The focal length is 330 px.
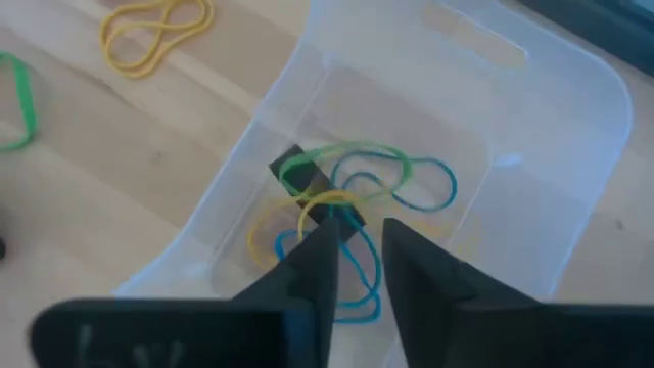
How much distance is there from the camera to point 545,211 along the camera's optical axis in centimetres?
20.6

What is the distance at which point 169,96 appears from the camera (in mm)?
209

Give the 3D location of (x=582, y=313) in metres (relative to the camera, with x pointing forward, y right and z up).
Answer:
(0.035, 0.028, -0.014)

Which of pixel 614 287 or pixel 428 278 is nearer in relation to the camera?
pixel 428 278

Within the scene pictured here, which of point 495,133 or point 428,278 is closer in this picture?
point 428,278

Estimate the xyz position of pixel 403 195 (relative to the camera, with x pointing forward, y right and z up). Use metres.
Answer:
(0.204, 0.049, -0.008)

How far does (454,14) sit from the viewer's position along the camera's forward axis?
8.61 inches

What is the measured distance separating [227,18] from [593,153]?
25.1cm

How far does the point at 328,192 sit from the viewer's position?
183 mm

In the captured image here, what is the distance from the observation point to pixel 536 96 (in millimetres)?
213

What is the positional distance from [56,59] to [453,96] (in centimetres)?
25.5

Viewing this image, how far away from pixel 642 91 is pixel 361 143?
18.8cm

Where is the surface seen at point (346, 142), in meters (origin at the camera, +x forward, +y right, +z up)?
(0.207, 0.014, 0.025)

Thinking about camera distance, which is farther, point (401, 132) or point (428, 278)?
point (401, 132)

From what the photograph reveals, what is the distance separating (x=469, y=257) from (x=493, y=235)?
2.0 centimetres

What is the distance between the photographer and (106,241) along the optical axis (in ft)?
0.651

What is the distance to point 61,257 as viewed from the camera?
7.74 inches

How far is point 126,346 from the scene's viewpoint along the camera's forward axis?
0.035 m

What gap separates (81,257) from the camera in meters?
0.197

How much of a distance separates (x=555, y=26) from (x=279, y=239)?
22.8 cm

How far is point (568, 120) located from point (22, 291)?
1.152 feet
